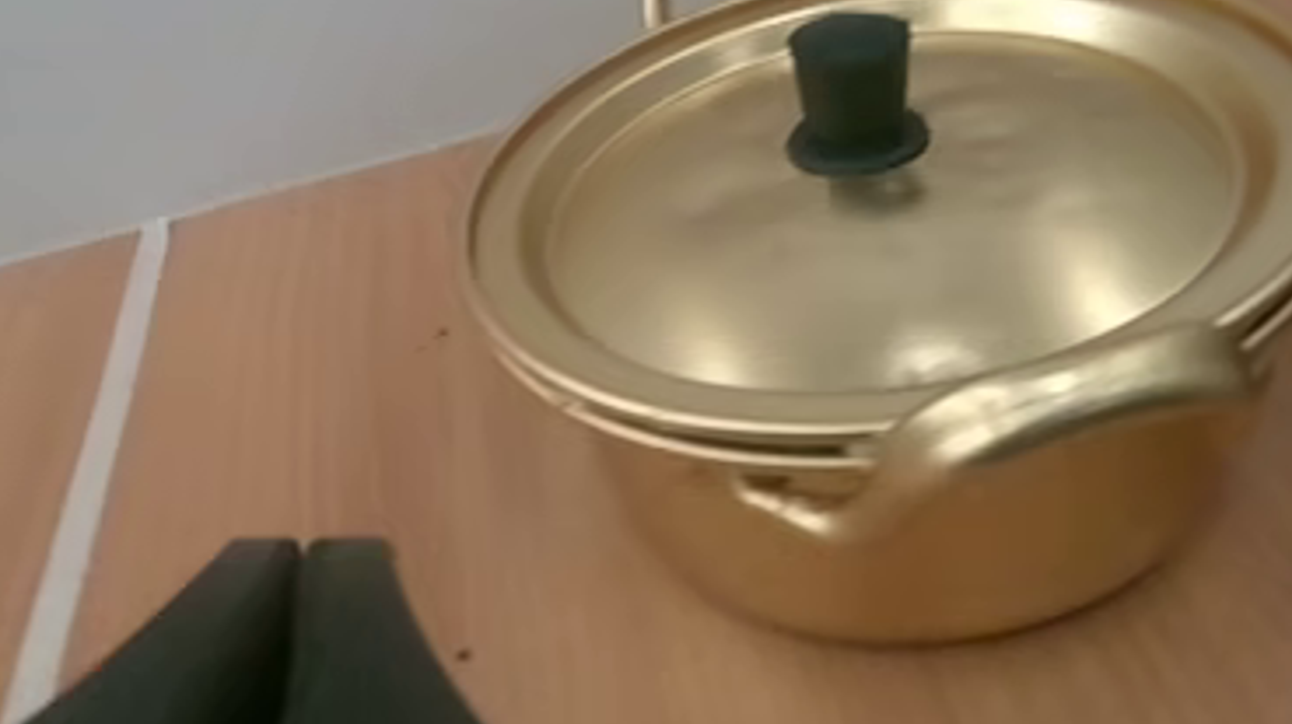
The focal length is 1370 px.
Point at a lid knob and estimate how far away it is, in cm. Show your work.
Position in the image: (852, 92)
Edges: (857, 15), (857, 173)
Apparent size = 173 − 15 = 158 px
Actual size ≈ 3.0 cm
Distance from the camera = focal length × actual size / apparent size = 1370 × 3.0 / 158 = 26.0 cm
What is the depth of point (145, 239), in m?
0.50
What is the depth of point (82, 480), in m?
0.39
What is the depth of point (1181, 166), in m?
0.25
